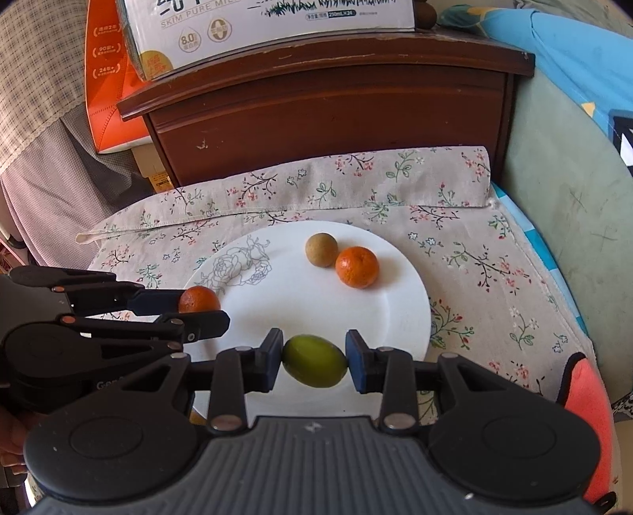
Suppose both were swapped for identical balls at the same spots. Which ball would appear larger, the green fruit at (315, 362) or the small orange at (357, 265)?
the green fruit

Using a camera frame where z increases straight out from the lens, is the z value of the small orange at (357, 265) smaller than that of the green fruit at (315, 362)?
no

